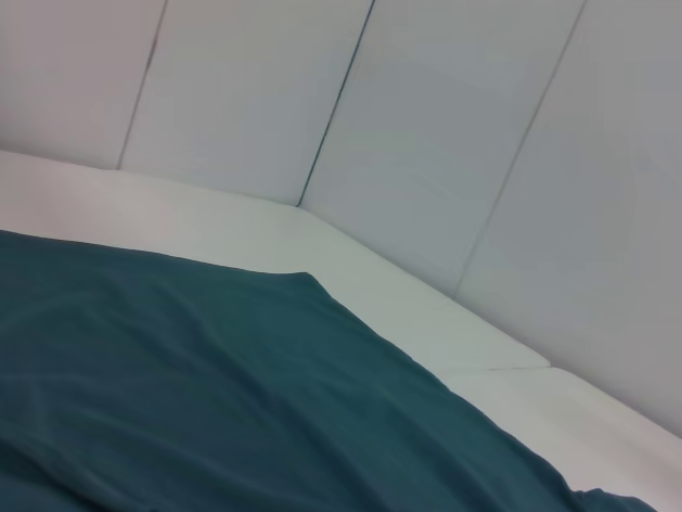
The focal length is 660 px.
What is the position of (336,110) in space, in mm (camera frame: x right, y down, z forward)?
(-8, -279, 1264)

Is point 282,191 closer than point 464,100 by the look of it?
No

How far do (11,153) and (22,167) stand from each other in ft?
0.20

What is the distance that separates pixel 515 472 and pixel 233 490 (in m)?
0.26

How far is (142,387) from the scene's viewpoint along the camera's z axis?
1.467ft

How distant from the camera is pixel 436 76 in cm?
112.3

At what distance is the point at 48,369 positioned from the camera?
426 mm

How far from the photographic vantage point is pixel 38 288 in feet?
1.74

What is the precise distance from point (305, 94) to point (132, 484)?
3.109 ft

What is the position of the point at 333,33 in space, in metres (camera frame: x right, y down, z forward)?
(-0.014, -0.400, 1.193)

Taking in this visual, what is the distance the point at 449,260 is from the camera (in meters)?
1.08

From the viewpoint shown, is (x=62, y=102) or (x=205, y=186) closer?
(x=62, y=102)

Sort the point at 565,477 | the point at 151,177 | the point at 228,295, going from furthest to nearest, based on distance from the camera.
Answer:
the point at 151,177, the point at 228,295, the point at 565,477

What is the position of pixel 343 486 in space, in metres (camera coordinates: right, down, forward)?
(0.001, 0.147, 0.421)

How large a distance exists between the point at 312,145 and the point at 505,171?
39.8cm

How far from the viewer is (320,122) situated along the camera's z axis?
4.114ft

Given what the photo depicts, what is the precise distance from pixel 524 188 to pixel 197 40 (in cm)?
54.2

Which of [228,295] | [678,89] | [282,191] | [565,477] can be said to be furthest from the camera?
[282,191]

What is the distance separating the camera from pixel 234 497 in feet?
1.22

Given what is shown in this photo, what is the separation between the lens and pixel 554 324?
95.1cm

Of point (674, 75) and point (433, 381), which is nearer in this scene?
point (433, 381)

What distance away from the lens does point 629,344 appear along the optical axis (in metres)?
0.88

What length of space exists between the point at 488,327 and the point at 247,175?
50.3cm
